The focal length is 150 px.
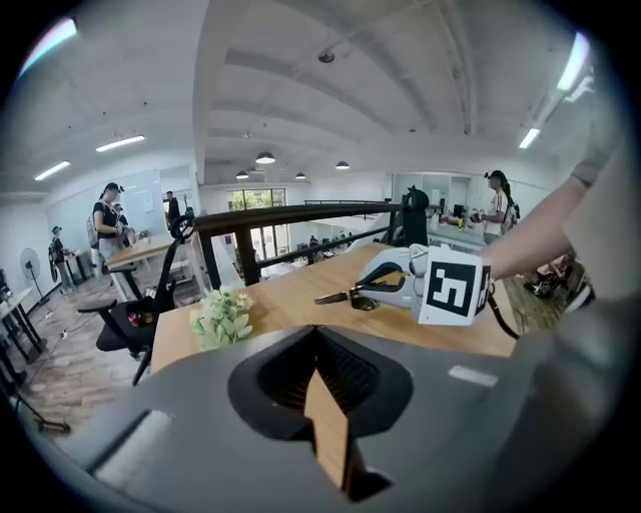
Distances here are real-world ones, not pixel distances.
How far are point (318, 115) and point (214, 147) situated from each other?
4.008 meters

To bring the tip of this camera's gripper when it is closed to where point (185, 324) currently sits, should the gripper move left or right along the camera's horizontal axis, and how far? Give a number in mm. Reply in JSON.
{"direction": "left", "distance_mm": 380}

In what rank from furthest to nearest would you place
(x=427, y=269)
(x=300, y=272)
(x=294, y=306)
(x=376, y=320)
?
(x=300, y=272) > (x=294, y=306) > (x=376, y=320) > (x=427, y=269)

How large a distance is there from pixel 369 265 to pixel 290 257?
571 mm

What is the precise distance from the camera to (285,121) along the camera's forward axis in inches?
148.06

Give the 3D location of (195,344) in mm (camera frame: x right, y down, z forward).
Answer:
(-292, 216, 272)

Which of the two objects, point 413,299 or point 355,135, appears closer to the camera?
point 413,299

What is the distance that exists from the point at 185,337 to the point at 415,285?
1.680ft

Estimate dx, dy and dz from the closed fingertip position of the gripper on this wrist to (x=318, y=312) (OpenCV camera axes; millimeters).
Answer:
(-3, 110, 301)

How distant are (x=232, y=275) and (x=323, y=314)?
2.068 m

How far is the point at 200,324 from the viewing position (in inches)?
10.78

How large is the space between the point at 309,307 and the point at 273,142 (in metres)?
6.499

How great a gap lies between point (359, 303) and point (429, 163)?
716.0 centimetres

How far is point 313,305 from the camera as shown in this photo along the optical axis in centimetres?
44.0

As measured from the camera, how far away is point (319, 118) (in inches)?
149.43

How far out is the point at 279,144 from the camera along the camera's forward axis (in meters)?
5.248

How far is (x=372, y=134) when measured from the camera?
4828mm

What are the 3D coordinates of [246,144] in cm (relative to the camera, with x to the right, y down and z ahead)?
(-273.7, -428.2, 480.4)

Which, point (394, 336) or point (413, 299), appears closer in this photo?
point (413, 299)

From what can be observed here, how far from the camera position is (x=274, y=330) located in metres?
0.343

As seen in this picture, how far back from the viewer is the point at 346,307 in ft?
1.412

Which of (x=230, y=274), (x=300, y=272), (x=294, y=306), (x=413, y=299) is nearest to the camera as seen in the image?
(x=413, y=299)

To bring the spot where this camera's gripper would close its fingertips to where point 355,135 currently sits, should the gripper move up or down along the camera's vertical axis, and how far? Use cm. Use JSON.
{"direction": "up", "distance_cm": 475.6}

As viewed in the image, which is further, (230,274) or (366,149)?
(366,149)

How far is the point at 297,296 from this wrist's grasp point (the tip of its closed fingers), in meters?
0.388

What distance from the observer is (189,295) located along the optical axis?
1723 mm

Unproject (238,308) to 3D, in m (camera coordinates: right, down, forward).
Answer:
(-0.195, 0.134, 0.341)
